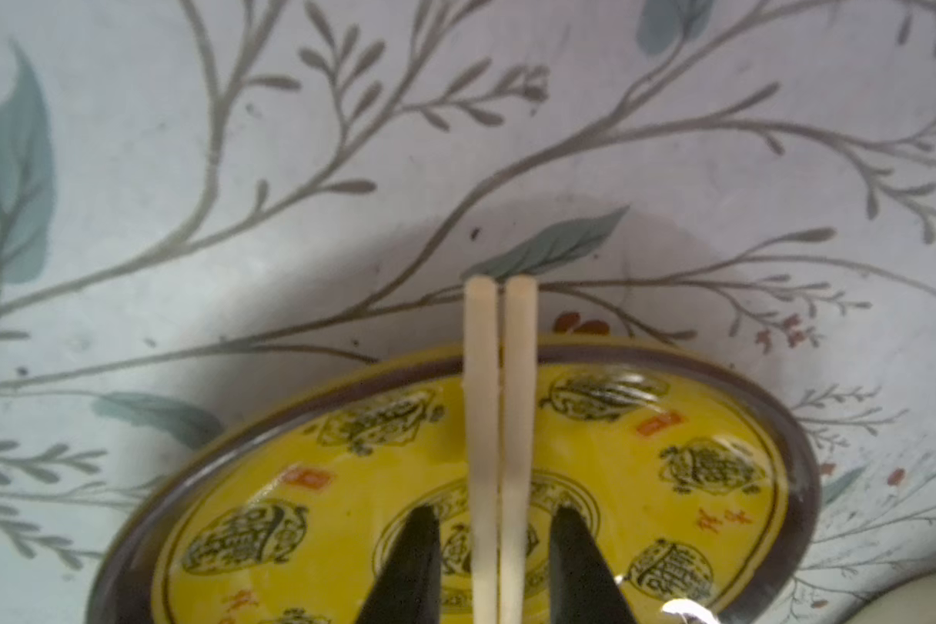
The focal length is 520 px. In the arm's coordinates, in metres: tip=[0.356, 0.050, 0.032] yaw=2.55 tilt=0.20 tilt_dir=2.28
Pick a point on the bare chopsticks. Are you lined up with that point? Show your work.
Bare chopsticks: at (519, 418)
Where the gripper would land: (497, 538)
Error right in the image ~ 0.004 m
Error up in the image ~ 0.026 m
Image right, in the arm's axes = (cos(yaw), sin(yaw)) = (cos(2.55), sin(2.55)) = (-0.830, 0.558)
Image up, in the arm's axes = (-sin(yaw), cos(yaw)) = (-0.558, -0.830)
Move = error right * image right + error up * image up = 0.004 * (-0.830, 0.558) + 0.026 * (-0.558, -0.830) = (-0.018, -0.019) m
New position = tip + move = (0.356, 0.050) + (-0.018, -0.019) = (0.338, 0.031) m
Distance to move = sqrt((-0.018)**2 + (-0.019)**2) = 0.026 m
Lined up (within 0.02 m)? 0.026 >= 0.02, so no
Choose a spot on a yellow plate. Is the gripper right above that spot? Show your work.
Yellow plate: at (705, 433)
Where the gripper would land: (497, 538)
Error right in the image ~ 0.048 m
Error up in the image ~ 0.004 m
Image right, in the arm's axes = (cos(yaw), sin(yaw)) = (cos(2.55), sin(2.55)) = (-0.830, 0.558)
Image up, in the arm's axes = (-sin(yaw), cos(yaw)) = (-0.558, -0.830)
Move = error right * image right + error up * image up = 0.048 * (-0.830, 0.558) + 0.004 * (-0.558, -0.830) = (-0.042, 0.023) m
New position = tip + move = (0.356, 0.050) + (-0.042, 0.023) = (0.314, 0.073) m
Distance to move = sqrt((-0.042)**2 + 0.023**2) = 0.048 m
Lined up (within 0.02 m)? 0.048 >= 0.02, so no
